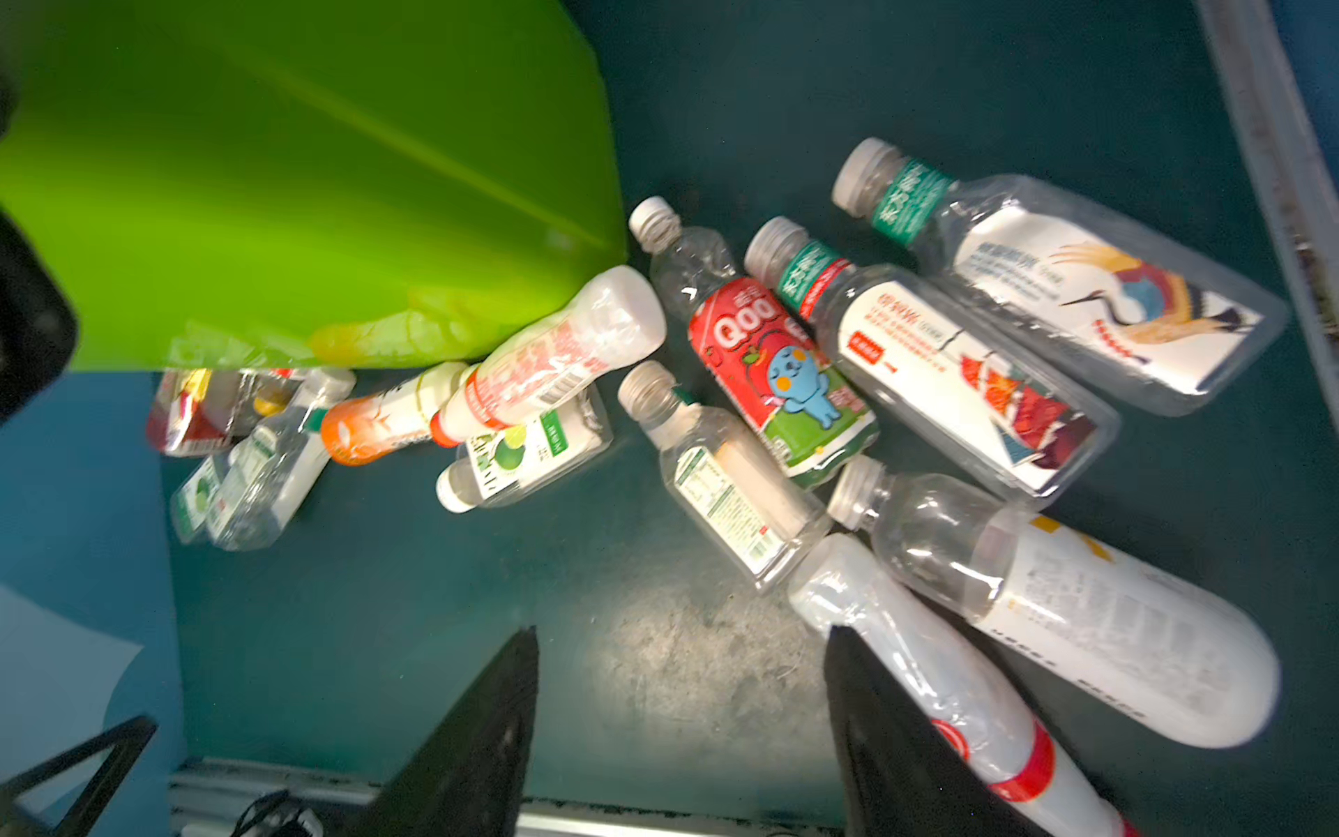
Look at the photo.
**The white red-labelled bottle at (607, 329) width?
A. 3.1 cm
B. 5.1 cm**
B. 5.1 cm

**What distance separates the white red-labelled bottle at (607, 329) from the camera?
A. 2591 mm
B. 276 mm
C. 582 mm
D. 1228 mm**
B. 276 mm

